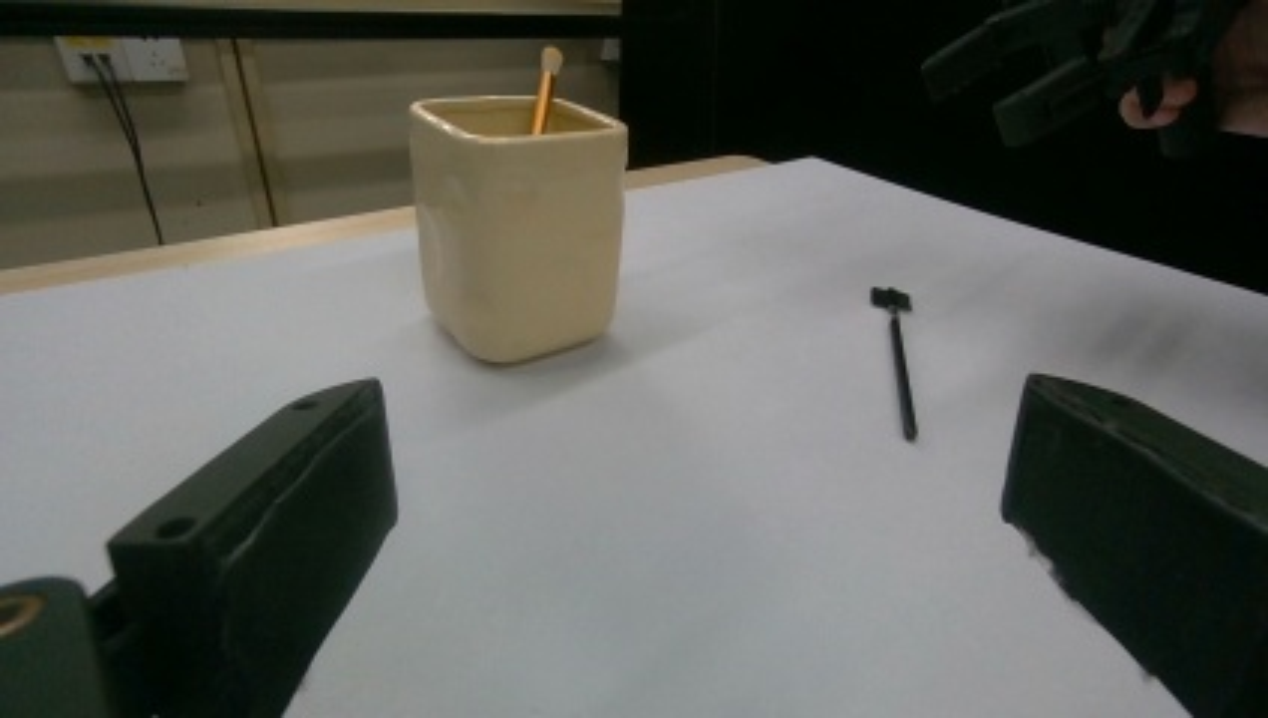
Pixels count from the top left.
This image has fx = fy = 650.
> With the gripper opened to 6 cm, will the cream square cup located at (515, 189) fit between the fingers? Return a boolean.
False
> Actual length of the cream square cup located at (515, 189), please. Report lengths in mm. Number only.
137
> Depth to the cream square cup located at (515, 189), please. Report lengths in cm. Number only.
26.6
